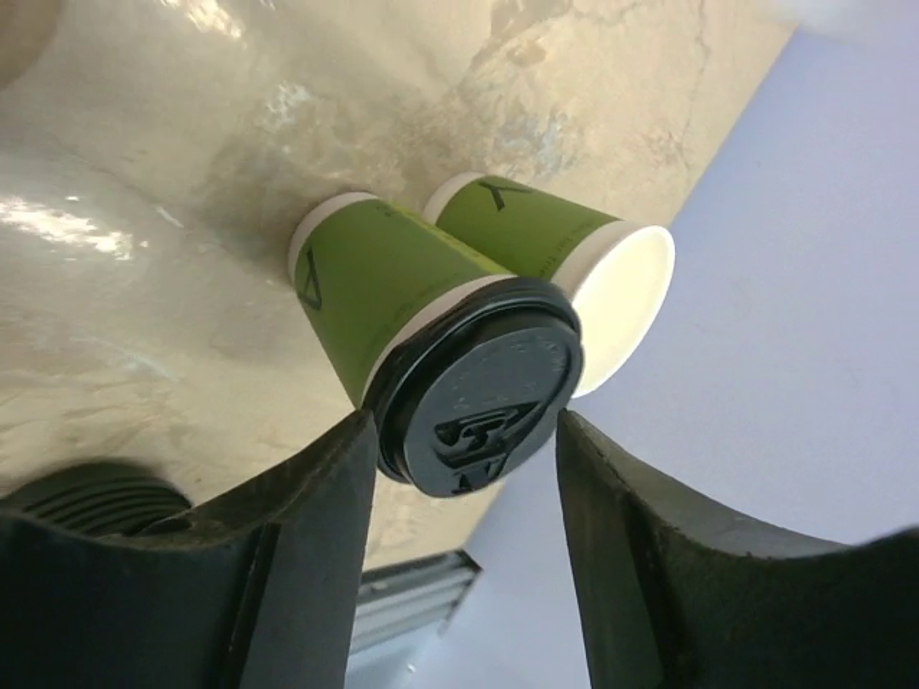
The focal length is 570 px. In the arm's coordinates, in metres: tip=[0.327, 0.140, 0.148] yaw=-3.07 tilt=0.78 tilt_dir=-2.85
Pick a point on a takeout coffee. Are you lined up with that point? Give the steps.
Takeout coffee: at (385, 299)
Spot straight below the gripper: (402, 372)
Error right in the picture: about 0.017 m, ignoring height (the point only appears left of the landing spot because of the viewpoint)
Error up in the picture: about 0.001 m
Picture right, in the arm's axes = (cos(yaw), sin(yaw)) = (cos(-3.07), sin(-3.07)) = (-0.997, -0.072)
Picture up, in the arm's axes = (-sin(yaw), cos(yaw)) = (0.072, -0.997)
Move = error right * picture right + error up * picture up = 0.017 * (-0.997, -0.072) + 0.001 * (0.072, -0.997) = (-0.017, -0.002) m
New position = tip + move = (0.327, 0.140) + (-0.017, -0.002) = (0.310, 0.138) m
Distance to move = sqrt((-0.017)^2 + (-0.002)^2) = 0.017 m
Lined up (within 0.02 m)? 0.017 < 0.02, so yes
